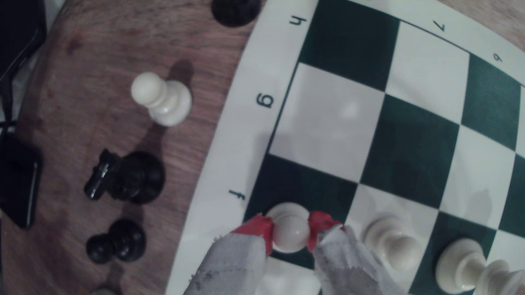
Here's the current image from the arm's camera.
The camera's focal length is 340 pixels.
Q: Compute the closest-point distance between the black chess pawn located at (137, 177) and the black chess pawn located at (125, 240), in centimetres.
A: Roughly 0.9 cm
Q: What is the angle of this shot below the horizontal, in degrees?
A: Roughly 82°
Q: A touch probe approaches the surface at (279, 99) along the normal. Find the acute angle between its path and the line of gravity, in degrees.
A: Roughly 1°
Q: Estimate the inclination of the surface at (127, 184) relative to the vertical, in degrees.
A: Roughly 24°
